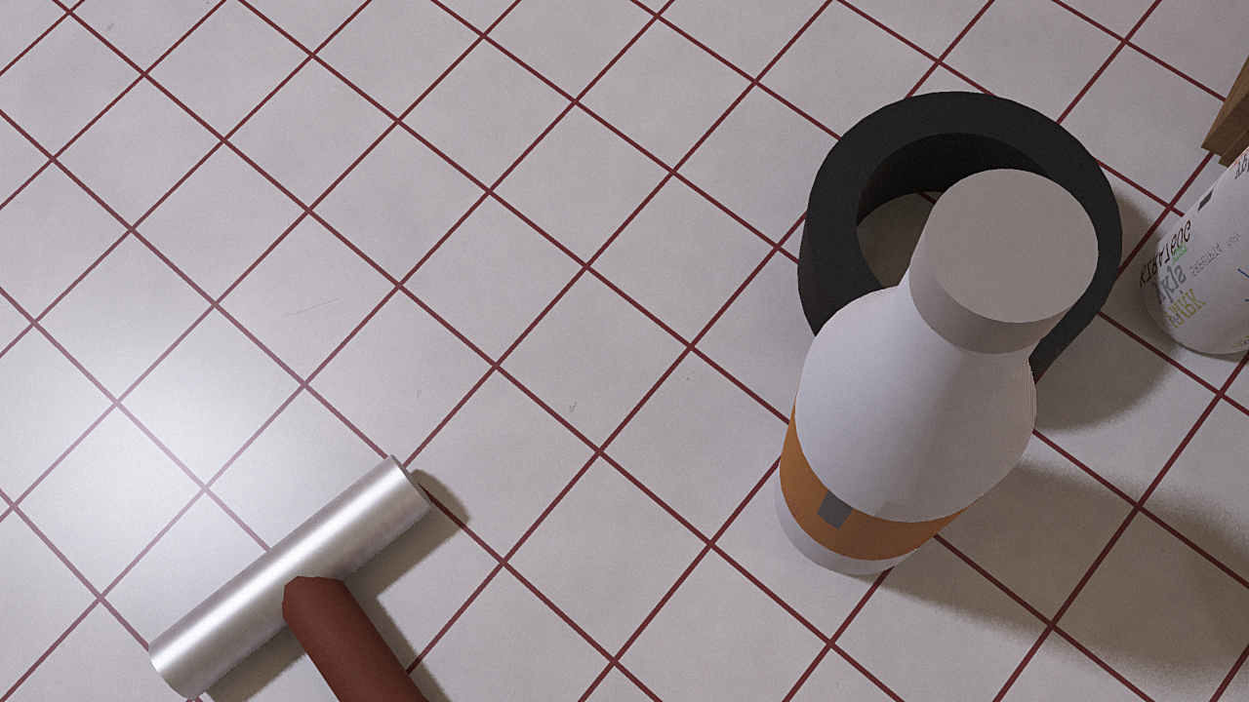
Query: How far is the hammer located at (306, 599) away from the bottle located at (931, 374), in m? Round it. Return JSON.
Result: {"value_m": 0.26}
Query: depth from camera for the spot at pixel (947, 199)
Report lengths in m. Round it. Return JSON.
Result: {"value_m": 0.19}
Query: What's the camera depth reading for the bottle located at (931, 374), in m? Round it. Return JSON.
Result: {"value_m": 0.22}
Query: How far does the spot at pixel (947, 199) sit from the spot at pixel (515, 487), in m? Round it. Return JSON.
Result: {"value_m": 0.26}
